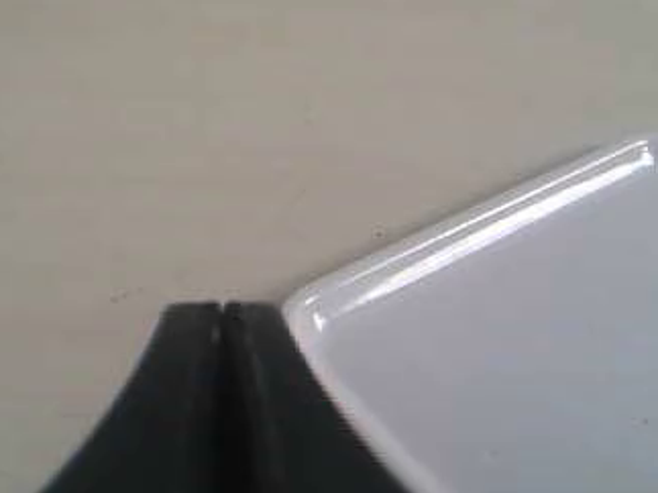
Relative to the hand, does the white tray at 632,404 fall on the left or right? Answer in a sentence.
The white tray at 632,404 lies to the gripper's right.
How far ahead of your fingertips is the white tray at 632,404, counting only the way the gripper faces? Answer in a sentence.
Only counting the approach direction, the white tray at 632,404 is forward of the fingertip plane by 19.8 centimeters.
